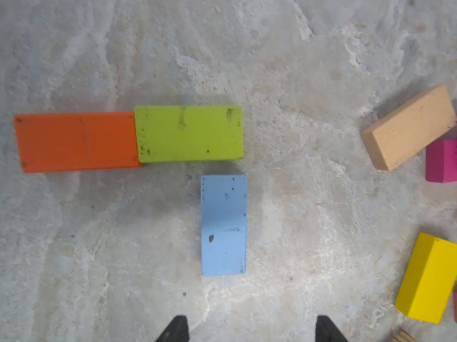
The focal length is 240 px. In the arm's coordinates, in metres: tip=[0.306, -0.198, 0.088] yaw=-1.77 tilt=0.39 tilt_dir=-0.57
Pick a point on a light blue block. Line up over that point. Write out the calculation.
Light blue block: pixel (224, 225)
Going straight down, the gripper lands at: (238, 262)
Gap right in the image ≈ -0.009 m
Gap up in the image ≈ 0.024 m
Image right, in the arm's axes = (cos(yaw), sin(yaw)) = (cos(-1.77), sin(-1.77)) = (-0.198, -0.980)
Image up, in the arm's axes = (-sin(yaw), cos(yaw)) = (0.980, -0.198)
Move = gap right × image right + gap up × image up = -0.009 × (-0.198, -0.980) + 0.024 × (0.980, -0.198) = (0.025, 0.004) m
New position = tip + move = (0.306, -0.198) + (0.025, 0.004) = (0.331, -0.194) m
Length of the move = √(0.025² + 0.004²) = 0.025 m
Lined up before the move (within 0.02 m)? 0.025 ≥ 0.02, so no
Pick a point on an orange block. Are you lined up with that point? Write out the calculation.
Orange block: pixel (75, 141)
Going straight down, the gripper lands at: (238, 262)
Gap right in the image ≈ -0.089 m
Gap up in the image ≈ 0.072 m
Image right, in the arm's axes = (cos(yaw), sin(yaw)) = (cos(-1.77), sin(-1.77)) = (-0.198, -0.980)
Image up, in the arm's axes = (-sin(yaw), cos(yaw)) = (0.980, -0.198)
Move = gap right × image right + gap up × image up = -0.089 × (-0.198, -0.980) + 0.072 × (0.980, -0.198) = (0.088, 0.073) m
New position = tip + move = (0.306, -0.198) + (0.088, 0.073) = (0.394, -0.125) m
Length of the move = √(0.088² + 0.073²) = 0.114 m
Lined up (within 0.02 m)? 0.114 ≥ 0.02, so no
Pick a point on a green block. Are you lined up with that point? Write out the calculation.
Green block: pixel (188, 134)
Going straight down, the gripper lands at: (238, 262)
Gap right in the image ≈ -0.029 m
Gap up in the image ≈ 0.076 m
Image right, in the arm's axes = (cos(yaw), sin(yaw)) = (cos(-1.77), sin(-1.77)) = (-0.198, -0.980)
Image up, in the arm's axes = (-sin(yaw), cos(yaw)) = (0.980, -0.198)
Move = gap right × image right + gap up × image up = -0.029 × (-0.198, -0.980) + 0.076 × (0.980, -0.198) = (0.080, 0.013) m
New position = tip + move = (0.306, -0.198) + (0.080, 0.013) = (0.386, -0.185) m
Length of the move = √(0.080² + 0.013²) = 0.081 m
Lined up (within 0.02 m)? 0.081 ≥ 0.02, so no
